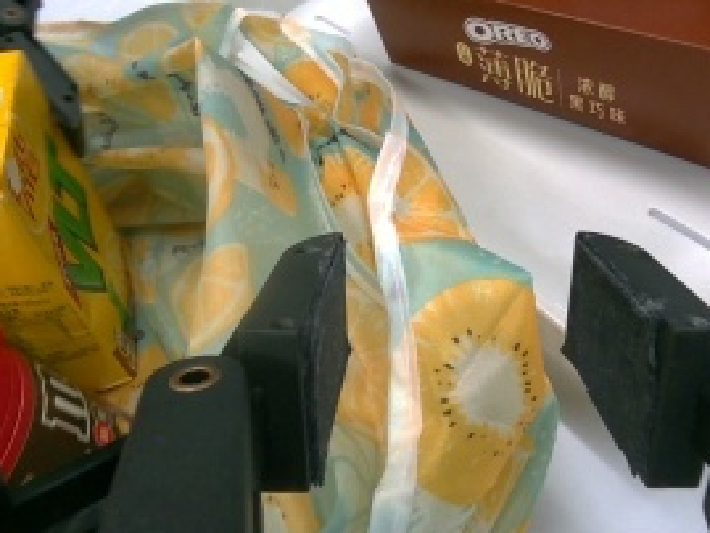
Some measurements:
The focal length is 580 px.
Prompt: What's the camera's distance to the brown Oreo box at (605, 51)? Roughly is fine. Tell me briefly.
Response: The camera is separated from the brown Oreo box at (605, 51) by 19 cm.

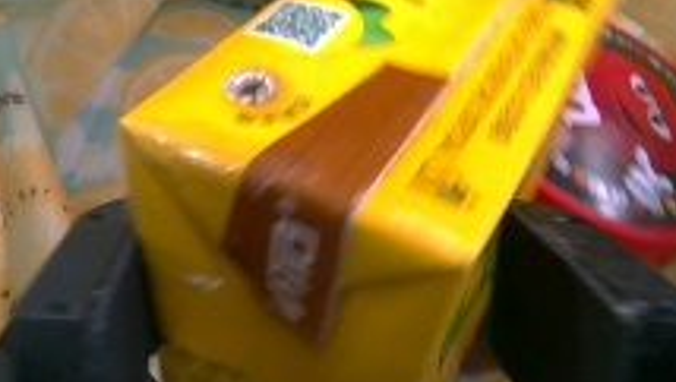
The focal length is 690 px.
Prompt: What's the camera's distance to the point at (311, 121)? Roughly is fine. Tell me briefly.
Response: The camera is separated from the point at (311, 121) by 7 cm.

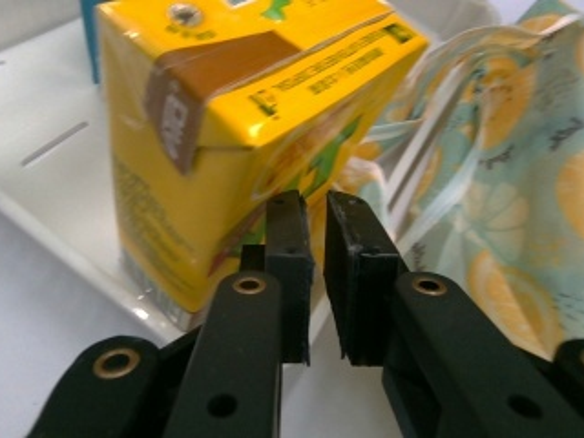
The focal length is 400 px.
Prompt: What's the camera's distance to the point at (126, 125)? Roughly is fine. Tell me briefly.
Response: The camera is separated from the point at (126, 125) by 9 cm.

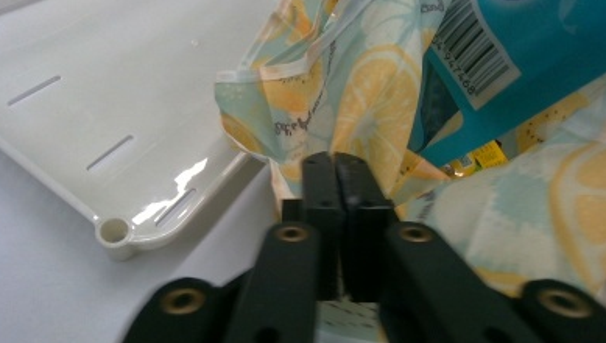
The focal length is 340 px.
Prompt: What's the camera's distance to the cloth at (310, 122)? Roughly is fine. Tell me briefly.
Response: The camera is separated from the cloth at (310, 122) by 14 cm.

